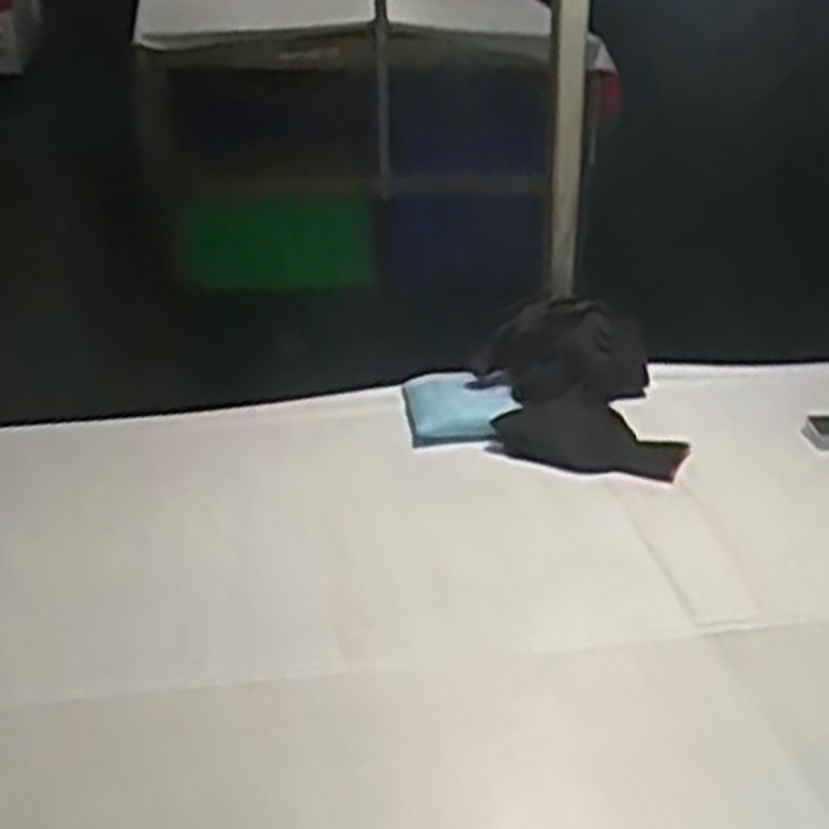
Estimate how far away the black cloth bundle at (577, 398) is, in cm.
119.1
